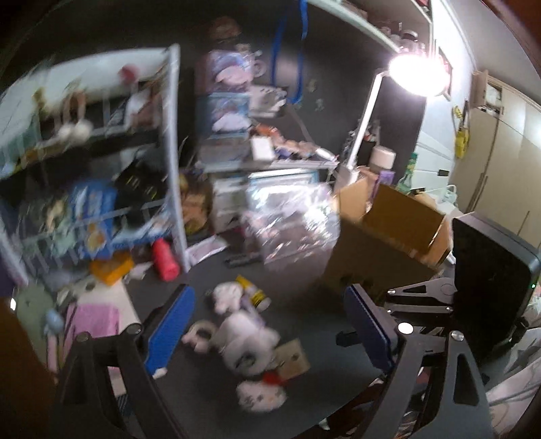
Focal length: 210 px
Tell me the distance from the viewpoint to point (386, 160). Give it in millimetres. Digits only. 630
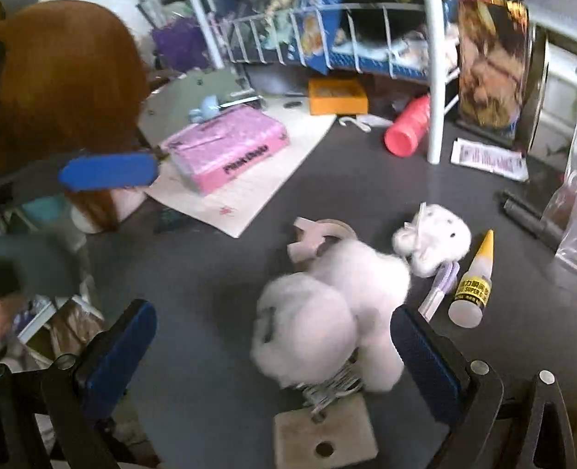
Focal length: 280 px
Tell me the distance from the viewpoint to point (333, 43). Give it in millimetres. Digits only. 238
